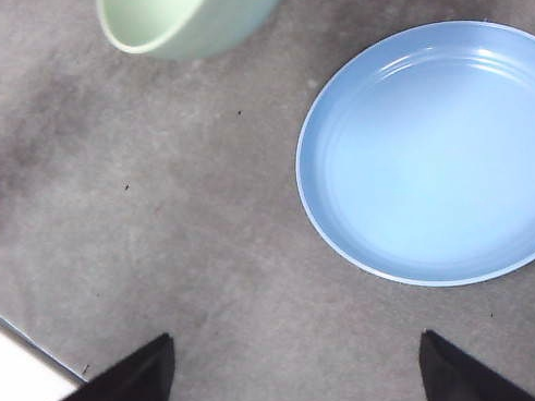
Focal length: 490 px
**Question:** side-to-side offset of the blue plate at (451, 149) from fingertips
Tell me briefly.
**Answer:** 111 mm right, roughly.

**Question:** From the tips of the fingers, how far forward along the approach axis is the blue plate? Tell me briefly.
**Answer:** Close to 246 mm.

